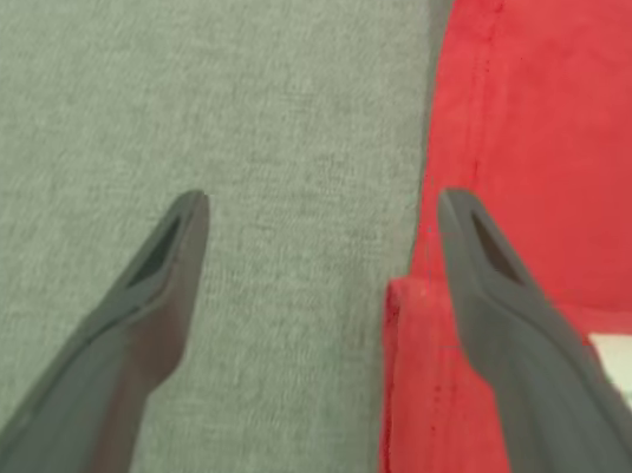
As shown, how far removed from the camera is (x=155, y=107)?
0.618ft

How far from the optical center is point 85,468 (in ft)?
0.216

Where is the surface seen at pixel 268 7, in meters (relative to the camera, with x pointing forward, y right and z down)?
(0.210, -0.017, -0.086)

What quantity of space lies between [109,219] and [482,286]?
12.3cm

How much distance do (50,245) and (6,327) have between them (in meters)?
0.025

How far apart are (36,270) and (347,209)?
9.3 cm

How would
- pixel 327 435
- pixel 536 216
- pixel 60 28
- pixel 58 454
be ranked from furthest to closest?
pixel 60 28 > pixel 536 216 > pixel 327 435 > pixel 58 454

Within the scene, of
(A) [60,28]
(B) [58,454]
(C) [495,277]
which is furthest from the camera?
(A) [60,28]

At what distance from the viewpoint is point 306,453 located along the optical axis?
0.502 feet

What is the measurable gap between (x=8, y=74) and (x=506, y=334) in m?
0.187

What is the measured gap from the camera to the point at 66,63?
0.641ft

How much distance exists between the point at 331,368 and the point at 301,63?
10.5cm

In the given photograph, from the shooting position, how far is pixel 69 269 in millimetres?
166

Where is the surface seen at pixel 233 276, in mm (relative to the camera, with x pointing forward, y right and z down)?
(167, -24, 11)

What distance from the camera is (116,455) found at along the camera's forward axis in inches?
2.91

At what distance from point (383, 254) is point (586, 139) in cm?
8.4

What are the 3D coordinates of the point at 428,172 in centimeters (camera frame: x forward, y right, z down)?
(18.1, 3.6, -2.0)

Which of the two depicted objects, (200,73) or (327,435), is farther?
(200,73)

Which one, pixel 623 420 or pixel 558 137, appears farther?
pixel 558 137

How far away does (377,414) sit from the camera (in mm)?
158

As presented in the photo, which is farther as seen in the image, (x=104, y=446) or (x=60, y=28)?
(x=60, y=28)

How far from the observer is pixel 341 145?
0.609 feet

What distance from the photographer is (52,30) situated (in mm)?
201
